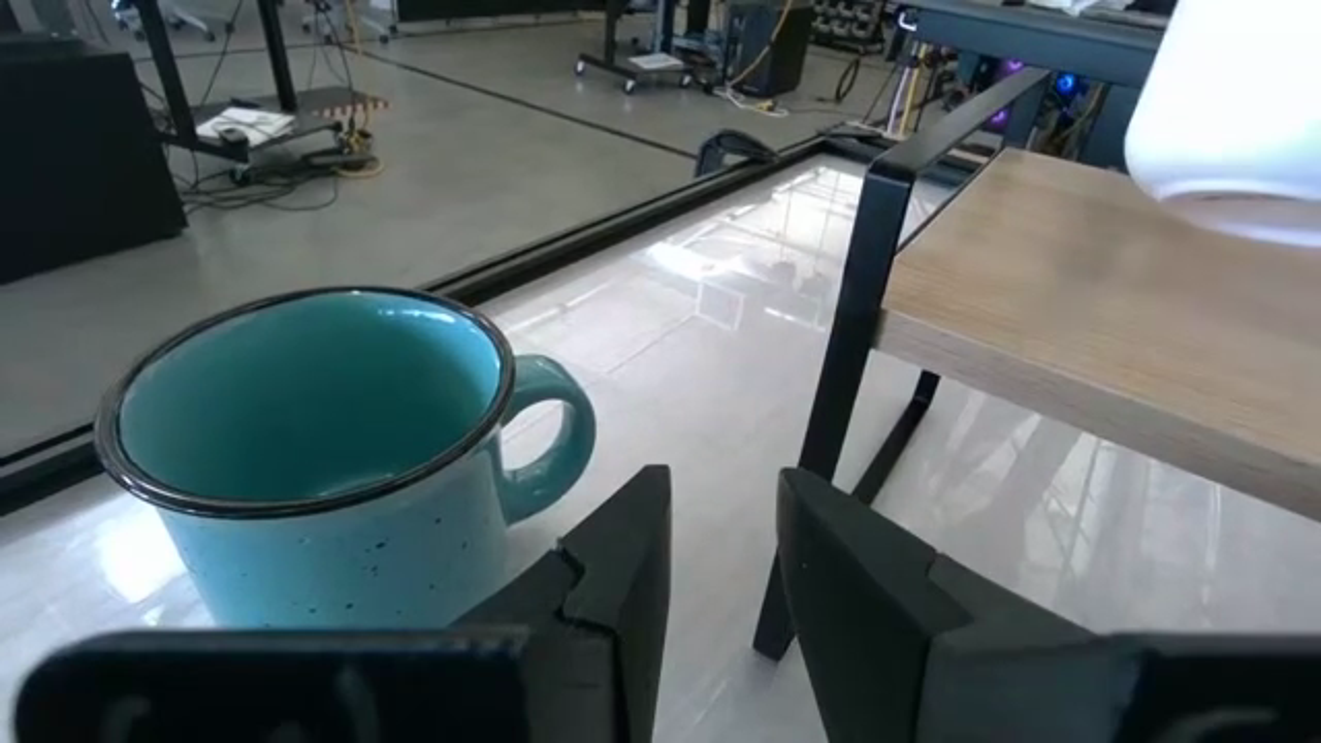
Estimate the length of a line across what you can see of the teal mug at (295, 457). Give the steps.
Physical size ~ 14.6 cm
Opposite edges: (100, 457), (589, 457)
Size in the image = 589 - 100 = 489 px
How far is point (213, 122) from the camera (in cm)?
214.2
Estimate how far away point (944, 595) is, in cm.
6.5
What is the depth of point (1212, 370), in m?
0.15
